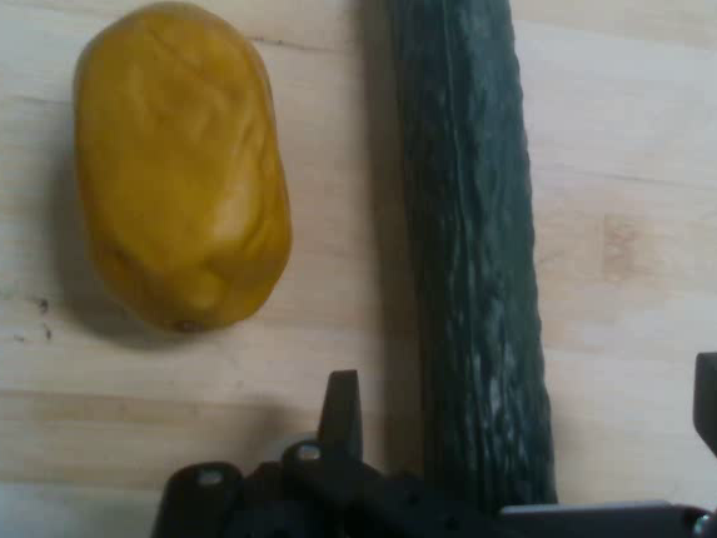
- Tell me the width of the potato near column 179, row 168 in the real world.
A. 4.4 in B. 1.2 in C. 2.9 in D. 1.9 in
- D
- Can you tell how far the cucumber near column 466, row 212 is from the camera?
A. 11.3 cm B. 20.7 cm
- B
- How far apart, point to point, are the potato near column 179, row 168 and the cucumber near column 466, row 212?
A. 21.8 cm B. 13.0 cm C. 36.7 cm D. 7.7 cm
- D
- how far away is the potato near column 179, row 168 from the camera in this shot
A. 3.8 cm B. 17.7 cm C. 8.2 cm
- B
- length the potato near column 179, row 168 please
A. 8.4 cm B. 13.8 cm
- A
